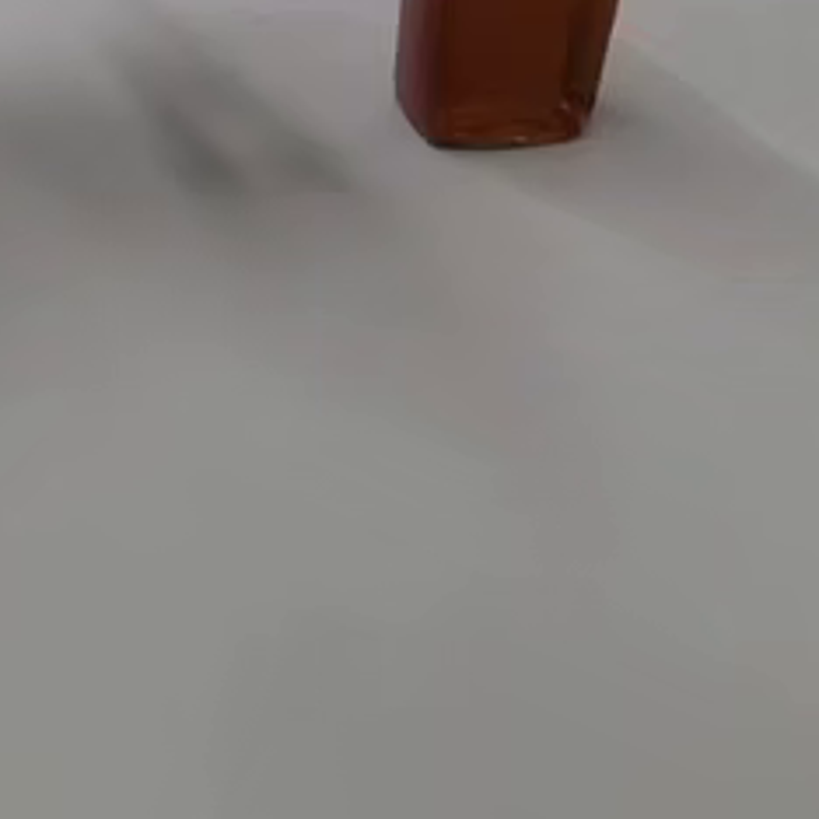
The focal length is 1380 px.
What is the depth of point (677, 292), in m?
0.341
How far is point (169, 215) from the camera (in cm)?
35.8
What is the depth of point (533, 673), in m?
0.245
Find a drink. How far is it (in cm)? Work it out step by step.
Pixel: (502, 36)
Edges: (401, 44), (607, 48)
Apparent size = sqrt((607 - 401)^2 + (48 - 44)^2) = 206 px
Real size ≈ 5.7 cm
Depth = focal length * real size / apparent size = 1380 * 5.7 / 206 = 38.2 cm
